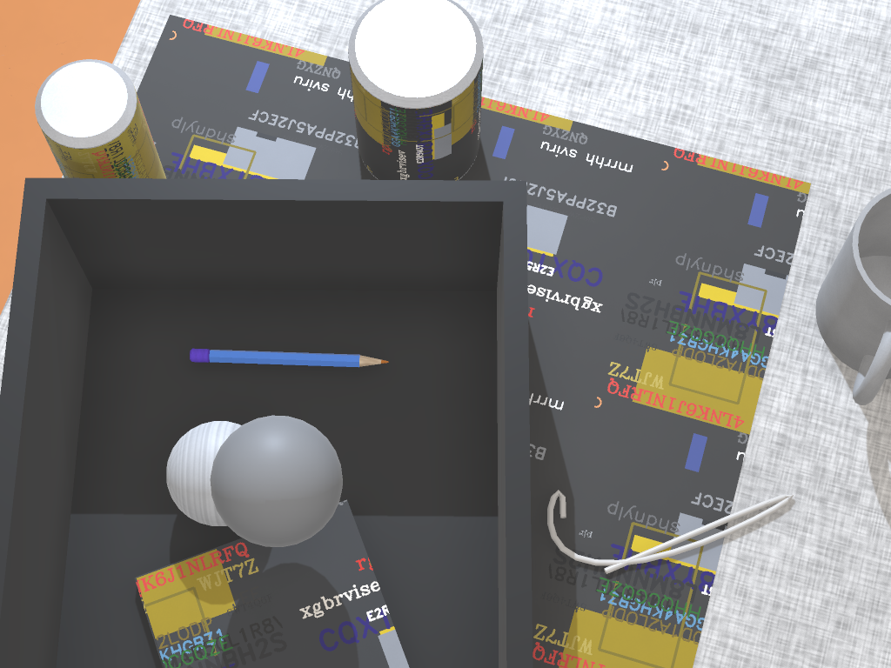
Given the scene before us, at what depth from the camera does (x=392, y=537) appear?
0.888 m

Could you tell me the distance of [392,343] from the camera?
930mm

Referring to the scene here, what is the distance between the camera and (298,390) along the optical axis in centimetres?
92.0

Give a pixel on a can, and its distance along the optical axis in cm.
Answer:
(417, 89), 87.0 cm

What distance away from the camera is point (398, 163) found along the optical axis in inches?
36.74

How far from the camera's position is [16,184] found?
171.4 centimetres

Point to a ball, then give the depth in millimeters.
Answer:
[276,481], 789 millimeters

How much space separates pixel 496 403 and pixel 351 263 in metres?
0.114

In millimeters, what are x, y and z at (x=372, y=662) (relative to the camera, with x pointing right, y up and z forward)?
(-38, -173, 853)

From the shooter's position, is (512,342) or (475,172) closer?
(512,342)

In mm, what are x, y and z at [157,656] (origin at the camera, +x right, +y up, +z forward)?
(-154, -172, 864)

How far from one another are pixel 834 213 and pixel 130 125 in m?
0.416

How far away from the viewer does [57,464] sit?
33.97 inches

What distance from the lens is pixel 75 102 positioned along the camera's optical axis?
839 millimetres

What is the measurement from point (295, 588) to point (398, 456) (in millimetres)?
95

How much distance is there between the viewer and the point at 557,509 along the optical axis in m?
0.897

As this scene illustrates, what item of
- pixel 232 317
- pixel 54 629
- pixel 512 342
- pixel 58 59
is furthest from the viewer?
pixel 58 59

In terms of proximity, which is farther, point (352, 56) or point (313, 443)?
point (352, 56)

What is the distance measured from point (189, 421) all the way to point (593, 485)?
0.230m
